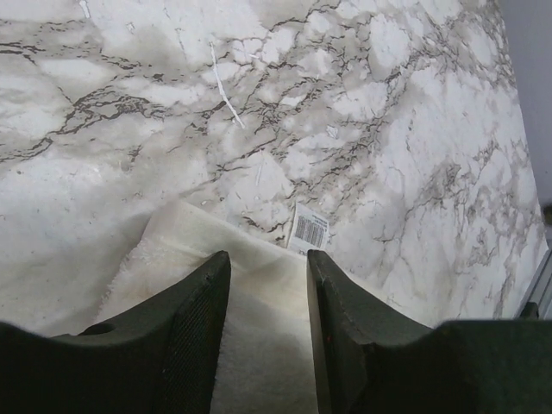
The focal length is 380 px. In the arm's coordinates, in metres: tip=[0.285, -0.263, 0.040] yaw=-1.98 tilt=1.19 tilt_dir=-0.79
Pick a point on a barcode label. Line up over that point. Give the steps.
Barcode label: pixel (308, 237)
Going straight down, the gripper lands at: (244, 259)
Error right in the picture ≈ 0.058 m
Error up in the picture ≈ 0.014 m
Picture right, in the arm's axes = (cos(yaw), sin(yaw)) = (cos(-1.98), sin(-1.98)) = (-0.398, -0.917)
Picture up, in the arm's axes = (-sin(yaw), cos(yaw)) = (0.917, -0.398)
Move = error right × picture right + error up × picture up = 0.058 × (-0.398, -0.917) + 0.014 × (0.917, -0.398) = (-0.010, -0.059) m
Goal = tip + move = (0.285, -0.263) + (-0.010, -0.059) = (0.275, -0.322) m
Length of the move = √((-0.010)² + (-0.059)²) = 0.060 m
Lined up before the move (within 0.02 m)? 0.060 ≥ 0.02, so no
